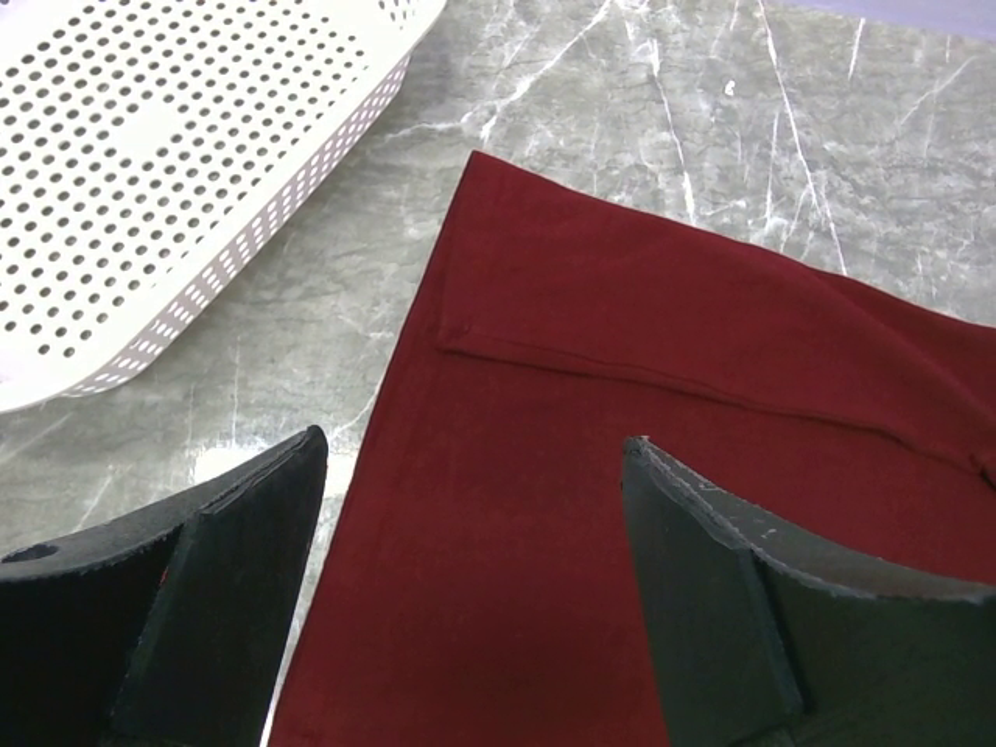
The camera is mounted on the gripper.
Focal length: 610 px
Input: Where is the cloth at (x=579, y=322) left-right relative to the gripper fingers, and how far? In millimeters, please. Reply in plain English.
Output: Best guess: 55 mm right.
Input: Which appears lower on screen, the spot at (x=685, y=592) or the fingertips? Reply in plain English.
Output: In the shot, the spot at (x=685, y=592) appears lower than the fingertips.
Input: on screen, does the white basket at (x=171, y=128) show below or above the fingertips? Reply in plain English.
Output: In the photo, the white basket at (x=171, y=128) is above the fingertips.
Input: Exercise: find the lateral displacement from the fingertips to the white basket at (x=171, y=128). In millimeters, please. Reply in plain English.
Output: It comes to 189 mm left.
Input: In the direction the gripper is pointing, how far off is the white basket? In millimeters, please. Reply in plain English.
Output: 257 mm along the approach axis.
